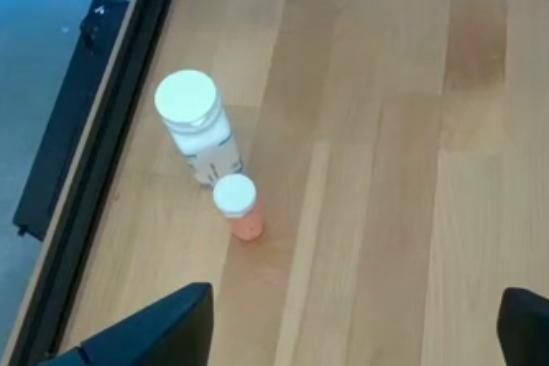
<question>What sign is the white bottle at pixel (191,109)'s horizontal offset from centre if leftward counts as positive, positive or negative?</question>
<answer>Positive</answer>
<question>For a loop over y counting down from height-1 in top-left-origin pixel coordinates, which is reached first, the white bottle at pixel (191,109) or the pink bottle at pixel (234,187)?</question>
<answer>The pink bottle</answer>
